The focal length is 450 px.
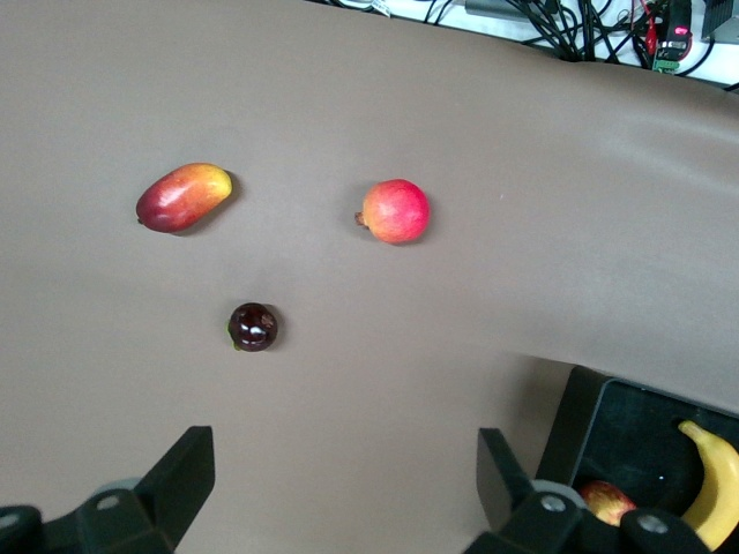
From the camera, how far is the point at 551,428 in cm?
57.4

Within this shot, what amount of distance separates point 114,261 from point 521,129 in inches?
21.89

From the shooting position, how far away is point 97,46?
22.87 inches

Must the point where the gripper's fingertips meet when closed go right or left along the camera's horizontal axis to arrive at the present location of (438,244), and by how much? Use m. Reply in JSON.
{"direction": "right", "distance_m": 0.093}

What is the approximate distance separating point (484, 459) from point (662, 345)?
538 millimetres

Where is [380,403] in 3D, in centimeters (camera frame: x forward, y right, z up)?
(58.4, 0.9, -15.8)

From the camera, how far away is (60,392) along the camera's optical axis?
60.5cm

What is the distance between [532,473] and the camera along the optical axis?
579mm

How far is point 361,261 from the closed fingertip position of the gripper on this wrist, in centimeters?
42.1

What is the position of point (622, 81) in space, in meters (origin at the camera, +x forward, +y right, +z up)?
(0.551, 0.310, 0.249)

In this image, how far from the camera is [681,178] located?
55.2 cm

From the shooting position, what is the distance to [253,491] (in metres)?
0.598

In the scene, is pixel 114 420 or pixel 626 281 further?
pixel 114 420

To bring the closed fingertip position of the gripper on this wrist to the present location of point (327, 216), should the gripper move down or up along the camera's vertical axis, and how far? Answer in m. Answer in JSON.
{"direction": "up", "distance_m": 0.146}

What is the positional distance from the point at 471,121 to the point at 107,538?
22.25 inches

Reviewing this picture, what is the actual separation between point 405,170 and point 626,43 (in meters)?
0.311

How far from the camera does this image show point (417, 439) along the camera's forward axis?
584 millimetres

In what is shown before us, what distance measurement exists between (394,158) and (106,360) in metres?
0.469

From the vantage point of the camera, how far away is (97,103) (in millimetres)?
584

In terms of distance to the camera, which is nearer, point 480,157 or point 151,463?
point 480,157

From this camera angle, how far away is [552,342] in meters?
0.569

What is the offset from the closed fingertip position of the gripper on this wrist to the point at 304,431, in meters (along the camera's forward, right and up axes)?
(0.426, -0.081, -0.135)

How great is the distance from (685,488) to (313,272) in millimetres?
552

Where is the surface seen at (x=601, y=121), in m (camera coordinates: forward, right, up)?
(0.554, 0.284, 0.200)
